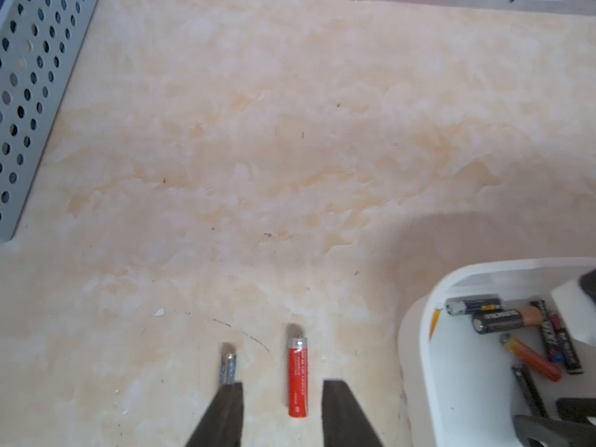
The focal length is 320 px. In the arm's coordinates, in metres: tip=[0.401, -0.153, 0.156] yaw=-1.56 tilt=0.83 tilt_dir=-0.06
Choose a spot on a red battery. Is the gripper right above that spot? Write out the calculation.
Red battery: at (297, 378)
Going straight down, the gripper lands at: (263, 367)
Gap right in the image ~ 0.024 m
Gap up in the image ~ -0.006 m
Image right, in the arm's axes = (cos(yaw), sin(yaw)) = (cos(-1.56), sin(-1.56)) = (0.011, -1.000)
Image up, in the arm's axes = (-sin(yaw), cos(yaw)) = (1.000, 0.011)
Move = gap right * image right + gap up * image up = 0.024 * (0.011, -1.000) + (-0.006) * (1.000, 0.011) = (-0.006, -0.024) m
New position = tip + move = (0.401, -0.153) + (-0.006, -0.024) = (0.395, -0.177) m
Distance to move = sqrt((-0.006)**2 + (-0.024)**2) = 0.025 m
Lined up (within 0.02 m)? 0.025 >= 0.02, so no
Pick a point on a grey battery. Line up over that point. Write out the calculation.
Grey battery: at (227, 369)
Going straight down, the gripper lands at: (263, 367)
Gap right in the image ~ -0.025 m
Gap up in the image ~ -0.002 m
Image right, in the arm's axes = (cos(yaw), sin(yaw)) = (cos(-1.56), sin(-1.56)) = (0.011, -1.000)
Image up, in the arm's axes = (-sin(yaw), cos(yaw)) = (1.000, 0.011)
Move = gap right * image right + gap up * image up = -0.025 * (0.011, -1.000) + (-0.002) * (1.000, 0.011) = (-0.002, 0.025) m
New position = tip + move = (0.401, -0.153) + (-0.002, 0.025) = (0.399, -0.128) m
Distance to move = sqrt((-0.002)**2 + 0.025**2) = 0.025 m
Lined up before the move (within 0.02 m)? 0.025 >= 0.02, so no
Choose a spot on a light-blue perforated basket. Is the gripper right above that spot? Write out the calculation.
Light-blue perforated basket: at (4, 100)
Going straight down, the gripper lands at: (263, 367)
Gap right in the image ~ -0.187 m
Gap up in the image ~ 0.165 m
Image right, in the arm's axes = (cos(yaw), sin(yaw)) = (cos(-1.56), sin(-1.56)) = (0.011, -1.000)
Image up, in the arm's axes = (-sin(yaw), cos(yaw)) = (1.000, 0.011)
Move = gap right * image right + gap up * image up = -0.187 * (0.011, -1.000) + 0.165 * (1.000, 0.011) = (0.163, 0.189) m
New position = tip + move = (0.401, -0.153) + (0.163, 0.189) = (0.564, 0.036) m
Distance to move = sqrt(0.163**2 + 0.189**2) = 0.250 m
Lined up (within 0.02 m)? 0.250 >= 0.02, so no
